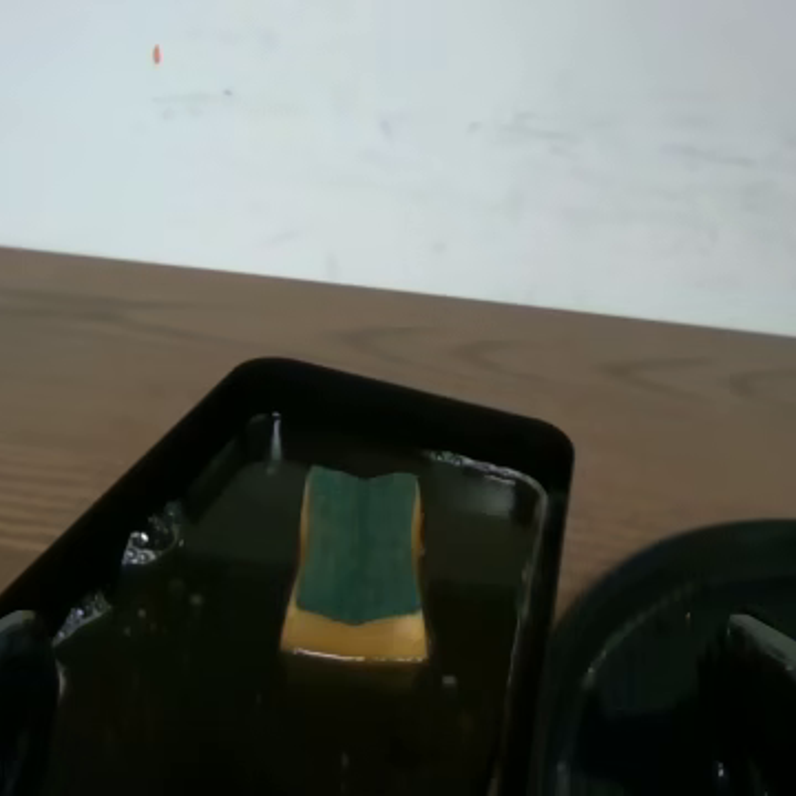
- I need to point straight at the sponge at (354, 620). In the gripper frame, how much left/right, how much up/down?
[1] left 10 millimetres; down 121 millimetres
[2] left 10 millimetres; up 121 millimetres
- 1
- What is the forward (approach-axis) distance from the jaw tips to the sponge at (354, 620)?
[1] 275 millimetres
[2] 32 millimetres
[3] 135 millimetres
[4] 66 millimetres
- 3
